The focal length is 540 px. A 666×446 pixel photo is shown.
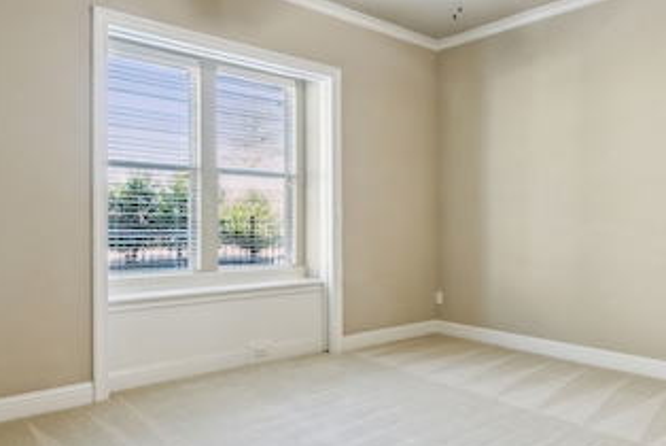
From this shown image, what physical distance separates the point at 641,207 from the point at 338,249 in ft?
7.91

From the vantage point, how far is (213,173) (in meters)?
4.25

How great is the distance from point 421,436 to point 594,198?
2.42m

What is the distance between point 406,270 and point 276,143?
1682 millimetres

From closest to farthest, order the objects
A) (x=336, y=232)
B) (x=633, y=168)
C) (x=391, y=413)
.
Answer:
(x=391, y=413) → (x=633, y=168) → (x=336, y=232)

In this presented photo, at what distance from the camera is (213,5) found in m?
3.95

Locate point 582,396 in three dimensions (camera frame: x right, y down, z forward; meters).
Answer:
(1.63, 1.12, 3.28)

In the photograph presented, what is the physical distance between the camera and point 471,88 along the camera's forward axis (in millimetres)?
4979

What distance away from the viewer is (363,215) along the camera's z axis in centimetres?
477

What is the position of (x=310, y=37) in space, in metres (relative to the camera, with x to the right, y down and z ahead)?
(-0.14, -1.51, 4.46)

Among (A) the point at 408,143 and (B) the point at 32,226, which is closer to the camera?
(B) the point at 32,226

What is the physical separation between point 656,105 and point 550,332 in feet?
6.43

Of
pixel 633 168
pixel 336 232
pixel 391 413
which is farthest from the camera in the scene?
pixel 336 232

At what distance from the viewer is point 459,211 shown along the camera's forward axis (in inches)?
201

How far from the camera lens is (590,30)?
402 cm

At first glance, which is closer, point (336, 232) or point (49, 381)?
point (49, 381)

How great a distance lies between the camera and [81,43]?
3.45 metres

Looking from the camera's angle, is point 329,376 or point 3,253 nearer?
point 3,253

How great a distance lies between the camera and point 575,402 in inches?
125

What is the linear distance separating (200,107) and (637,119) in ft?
10.7

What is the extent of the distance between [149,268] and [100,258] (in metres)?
0.54

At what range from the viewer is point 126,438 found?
2902 mm

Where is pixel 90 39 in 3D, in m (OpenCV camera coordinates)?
(-1.43, -1.11, 3.48)
